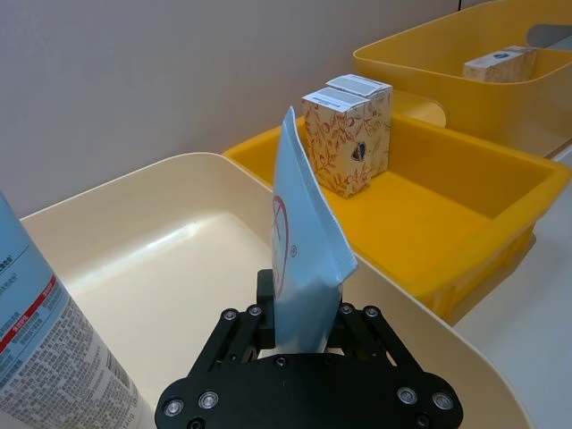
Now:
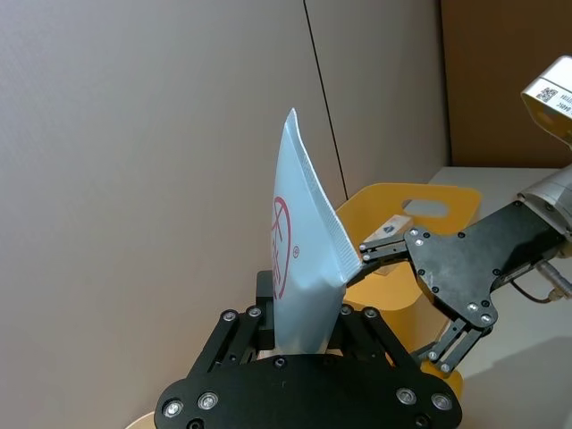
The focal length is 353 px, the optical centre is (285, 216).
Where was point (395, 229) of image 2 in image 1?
[509, 56]
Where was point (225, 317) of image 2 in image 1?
on the gripper
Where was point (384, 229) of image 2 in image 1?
[495, 55]
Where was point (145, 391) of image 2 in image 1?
[186, 130]
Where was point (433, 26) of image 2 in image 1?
out of view
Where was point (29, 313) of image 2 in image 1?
out of view
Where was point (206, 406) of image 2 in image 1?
on the gripper
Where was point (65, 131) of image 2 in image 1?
out of view
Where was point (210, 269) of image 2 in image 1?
[280, 16]
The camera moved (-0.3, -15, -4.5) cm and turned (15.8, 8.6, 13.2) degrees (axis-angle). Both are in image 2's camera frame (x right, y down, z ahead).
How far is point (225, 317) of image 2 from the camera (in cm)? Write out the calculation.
Match in image 1: it moves with the camera, so can't triangulate
Estimated depth ≈ 14.9 cm
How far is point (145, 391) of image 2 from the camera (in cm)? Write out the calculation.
Match in image 1: (186, 130)
Lens distortion: small
Corrected for the turn = (186, 130) rotated by (-15.8, -8.6, -13.2) degrees = (122, 258)
Disparity in y = 258 − 391 = -133 px
Pixels from centre = 258 − 216 = 42 px
Depth = (focal length × move down − pixels from centre × move ahead) ÷ disparity = (353 × (-15) − 42 × (-4.5)) ÷ (-133) = (-5295 − (-189)) ÷ (-133) = -5106 ÷ (-133) = 38.4 cm
